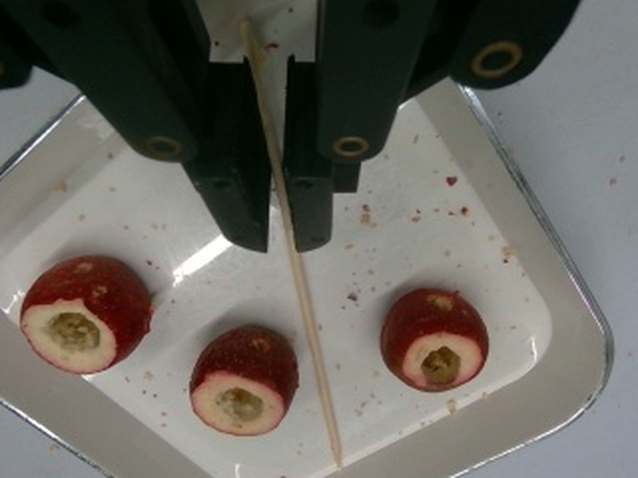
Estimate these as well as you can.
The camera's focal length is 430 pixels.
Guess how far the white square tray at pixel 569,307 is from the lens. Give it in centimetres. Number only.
12.1
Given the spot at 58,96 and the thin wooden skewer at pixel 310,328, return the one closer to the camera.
spot at 58,96
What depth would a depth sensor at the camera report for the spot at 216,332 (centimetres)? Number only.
13.4
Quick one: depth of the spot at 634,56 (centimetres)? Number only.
10.1
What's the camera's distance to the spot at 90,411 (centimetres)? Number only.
14.1
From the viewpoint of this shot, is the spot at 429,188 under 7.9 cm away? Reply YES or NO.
NO
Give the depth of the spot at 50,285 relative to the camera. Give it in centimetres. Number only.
10.9
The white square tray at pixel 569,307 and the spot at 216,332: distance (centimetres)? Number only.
10.4
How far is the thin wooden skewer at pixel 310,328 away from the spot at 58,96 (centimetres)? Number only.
9.1
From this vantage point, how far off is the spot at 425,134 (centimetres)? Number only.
10.7
